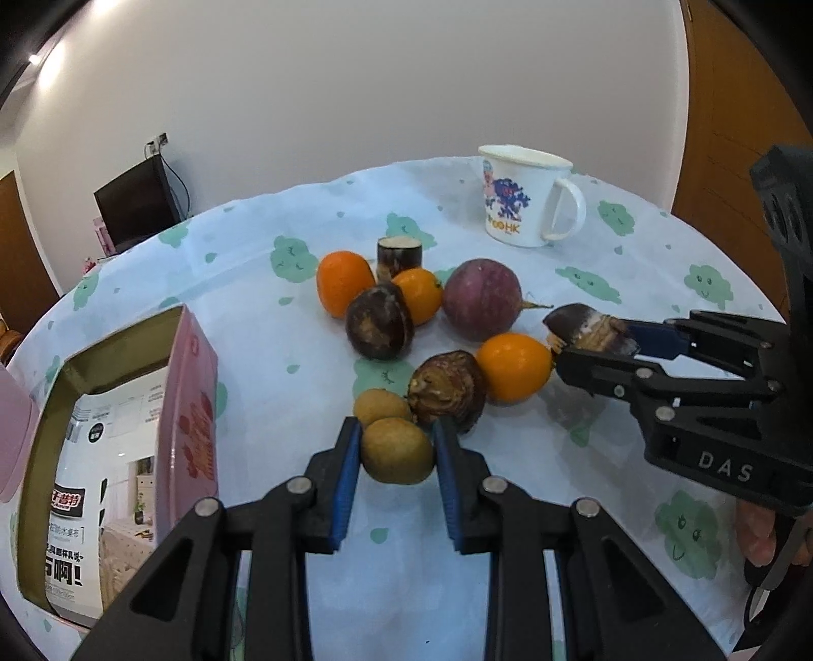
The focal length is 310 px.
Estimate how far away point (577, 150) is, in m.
0.89
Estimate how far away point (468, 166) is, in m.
0.36
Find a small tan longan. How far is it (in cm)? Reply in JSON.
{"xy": [398, 449], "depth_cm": 10.2}
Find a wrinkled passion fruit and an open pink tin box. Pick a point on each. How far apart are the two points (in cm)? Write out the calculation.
Wrinkled passion fruit: at (446, 389), depth ≈ 13.4 cm
Open pink tin box: at (188, 422), depth ≈ 12.6 cm
Offset in the image plane ≈ 12.8 cm
Depth offset = 13.4 - 12.6 = 0.8 cm
Distance = sqrt(offset in the image plane^2 + depth offset^2) = sqrt(12.8^2 + 0.8^2) = 12.8 cm
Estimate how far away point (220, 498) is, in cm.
12.7
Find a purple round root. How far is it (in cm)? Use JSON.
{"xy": [481, 299], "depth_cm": 16.7}
